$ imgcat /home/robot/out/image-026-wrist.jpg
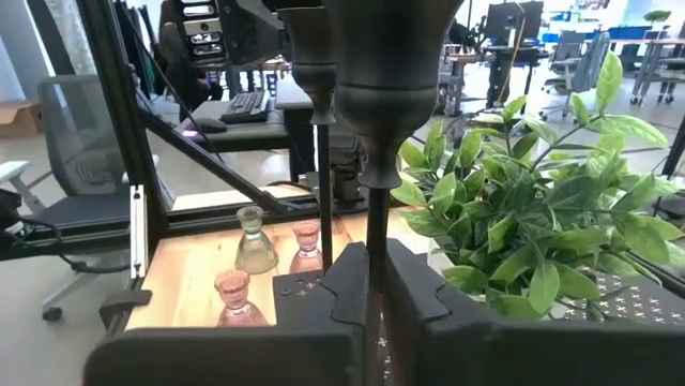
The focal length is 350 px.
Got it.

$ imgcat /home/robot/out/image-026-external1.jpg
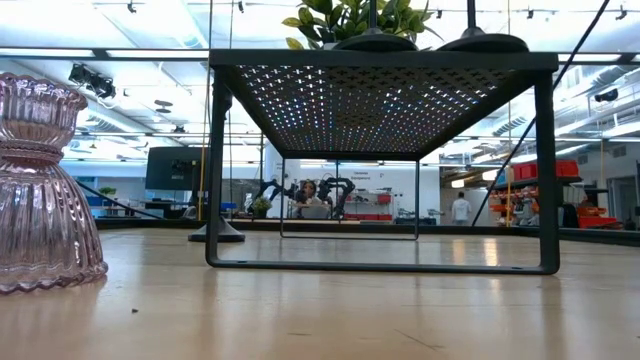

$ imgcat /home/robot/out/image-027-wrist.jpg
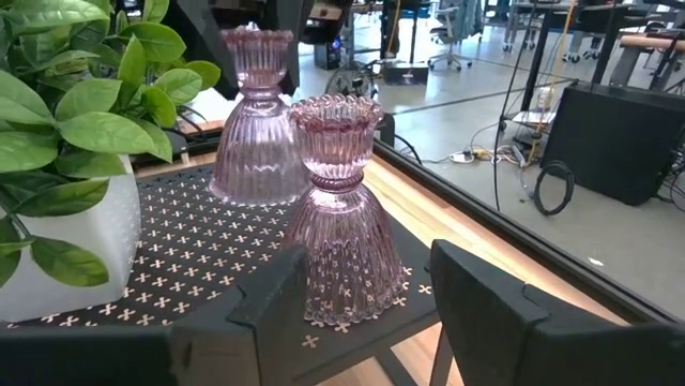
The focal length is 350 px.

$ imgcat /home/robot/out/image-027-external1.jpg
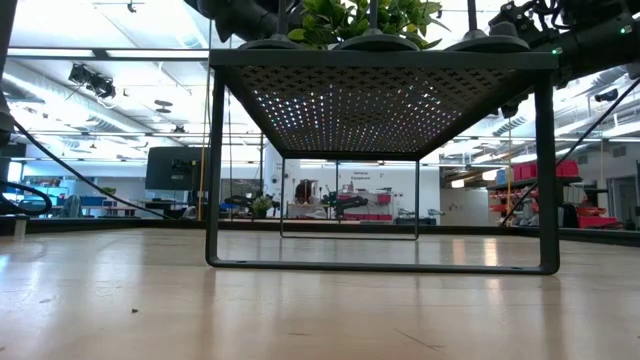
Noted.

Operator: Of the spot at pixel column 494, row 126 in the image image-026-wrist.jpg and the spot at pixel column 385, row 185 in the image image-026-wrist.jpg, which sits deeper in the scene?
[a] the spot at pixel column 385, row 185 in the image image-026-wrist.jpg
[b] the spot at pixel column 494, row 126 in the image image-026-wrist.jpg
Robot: [b]
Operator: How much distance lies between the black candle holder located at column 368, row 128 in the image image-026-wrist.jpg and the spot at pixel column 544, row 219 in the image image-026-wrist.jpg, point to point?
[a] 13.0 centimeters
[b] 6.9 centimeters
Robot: [a]
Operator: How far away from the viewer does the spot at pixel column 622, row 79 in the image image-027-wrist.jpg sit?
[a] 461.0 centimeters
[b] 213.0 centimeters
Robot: [b]
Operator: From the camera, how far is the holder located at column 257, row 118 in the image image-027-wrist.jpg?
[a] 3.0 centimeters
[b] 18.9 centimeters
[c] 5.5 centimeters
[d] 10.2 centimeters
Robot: [b]
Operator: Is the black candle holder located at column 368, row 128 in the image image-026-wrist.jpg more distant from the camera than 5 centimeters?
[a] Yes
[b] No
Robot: [a]
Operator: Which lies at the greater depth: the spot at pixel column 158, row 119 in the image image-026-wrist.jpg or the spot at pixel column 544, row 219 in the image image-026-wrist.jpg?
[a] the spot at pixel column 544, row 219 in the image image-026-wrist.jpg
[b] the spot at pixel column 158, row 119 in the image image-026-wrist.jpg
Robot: [b]
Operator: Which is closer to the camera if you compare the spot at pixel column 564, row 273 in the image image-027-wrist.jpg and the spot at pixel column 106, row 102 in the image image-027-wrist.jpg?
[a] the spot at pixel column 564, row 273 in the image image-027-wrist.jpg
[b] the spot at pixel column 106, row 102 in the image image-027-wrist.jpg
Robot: [b]
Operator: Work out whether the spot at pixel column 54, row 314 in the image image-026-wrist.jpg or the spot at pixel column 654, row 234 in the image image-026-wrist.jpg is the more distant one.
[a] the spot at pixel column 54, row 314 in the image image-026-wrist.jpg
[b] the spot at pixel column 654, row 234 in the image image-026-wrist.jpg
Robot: [a]
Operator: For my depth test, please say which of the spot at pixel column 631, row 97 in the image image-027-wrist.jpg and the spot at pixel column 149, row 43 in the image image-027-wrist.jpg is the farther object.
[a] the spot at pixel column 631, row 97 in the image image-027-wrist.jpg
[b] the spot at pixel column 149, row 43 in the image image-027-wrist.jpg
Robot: [a]
